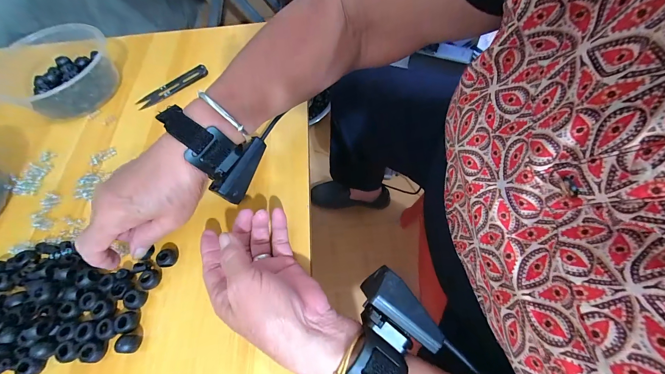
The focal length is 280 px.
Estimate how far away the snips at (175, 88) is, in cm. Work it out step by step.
Opposite edges: (140, 107), (207, 69)
Physical size ~ 10.6 cm
Apparent size = sqrt((207 - 140)**2 + (107 - 69)**2) = 77 px
Depth = focal length * physical size / apparent size = 280 * 10.6 / 77 = 38.5 cm
